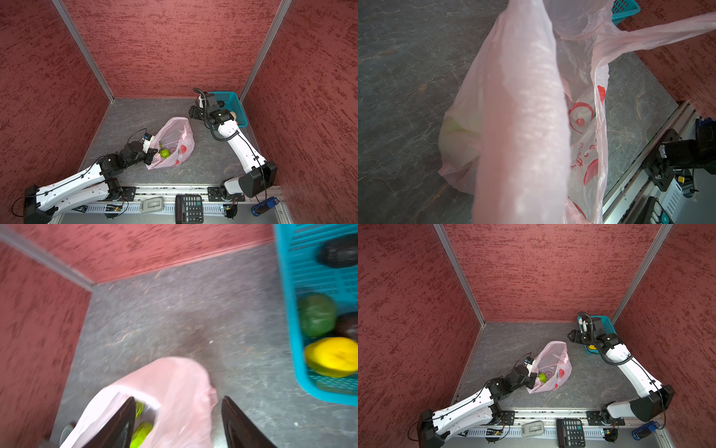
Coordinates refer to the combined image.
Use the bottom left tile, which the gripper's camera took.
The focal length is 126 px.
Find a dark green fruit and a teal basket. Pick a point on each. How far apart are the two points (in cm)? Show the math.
Dark green fruit: pixel (316, 315), depth ≈ 23.0 cm
Teal basket: pixel (286, 282), depth ≈ 22.7 cm
Gap in the image plane ≈ 8.0 cm
Depth gap = 23.0 - 22.7 = 0.3 cm
Straight-line distance = √(gap in the image plane² + depth gap²) = √(8.0² + 0.3²) = 8.0 cm
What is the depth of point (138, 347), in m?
0.468
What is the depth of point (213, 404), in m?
0.314
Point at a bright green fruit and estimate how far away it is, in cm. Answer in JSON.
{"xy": [142, 432], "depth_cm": 32.1}
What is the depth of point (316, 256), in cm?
30.6
